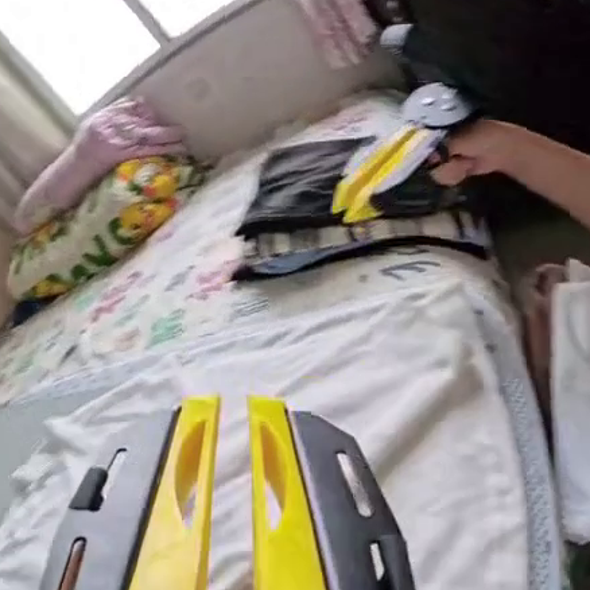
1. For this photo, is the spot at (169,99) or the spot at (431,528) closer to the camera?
spot at (431,528)
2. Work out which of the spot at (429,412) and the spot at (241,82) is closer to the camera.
spot at (429,412)
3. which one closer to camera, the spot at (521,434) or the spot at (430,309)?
spot at (521,434)
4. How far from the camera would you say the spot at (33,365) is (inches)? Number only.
48.6
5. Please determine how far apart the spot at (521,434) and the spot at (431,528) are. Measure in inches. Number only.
5.5
